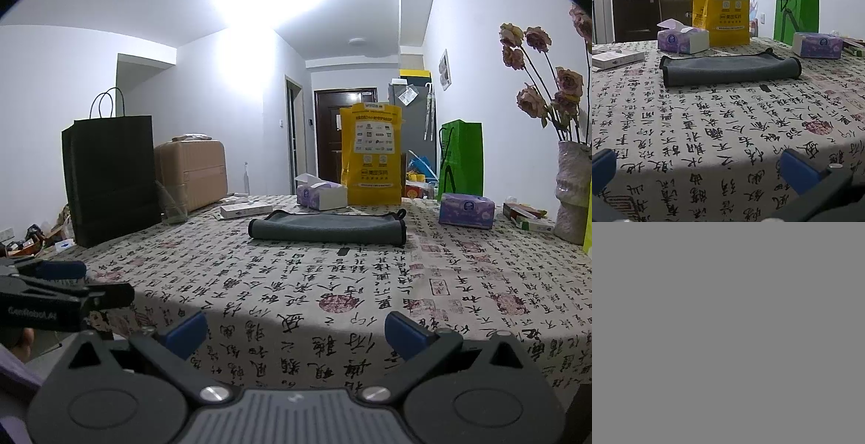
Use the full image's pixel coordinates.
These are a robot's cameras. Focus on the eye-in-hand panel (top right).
Input: Which has the lower depth value, the green bag at <797, 6> or the table at <700, 127>?
Output: The table
Input: Which has the lower depth value, the spot at <742, 25> or the grey towel at <729, 70>?
Output: The grey towel at <729, 70>
Input: Which has the lower depth value, the spot at <760, 80> or the spot at <760, 209>?
Output: The spot at <760, 209>
Input: Which has the lower depth value, the spot at <806, 213> or the spot at <767, 69>?
Output: The spot at <806, 213>
